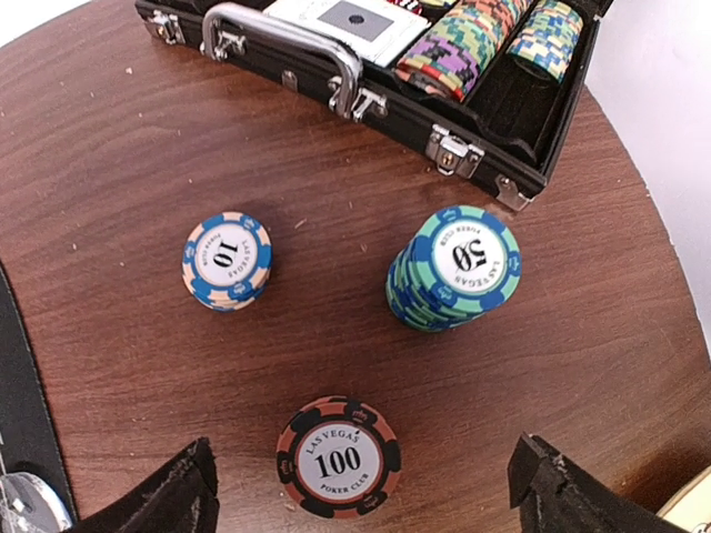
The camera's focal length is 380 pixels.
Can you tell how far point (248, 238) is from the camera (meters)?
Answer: approximately 0.155m
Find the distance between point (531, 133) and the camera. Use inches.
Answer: approximately 7.4in
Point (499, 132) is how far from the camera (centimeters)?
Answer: approximately 19.5cm
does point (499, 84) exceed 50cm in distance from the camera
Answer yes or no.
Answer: no
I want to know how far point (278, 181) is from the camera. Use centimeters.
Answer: approximately 18.4cm
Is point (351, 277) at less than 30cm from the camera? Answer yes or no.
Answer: yes
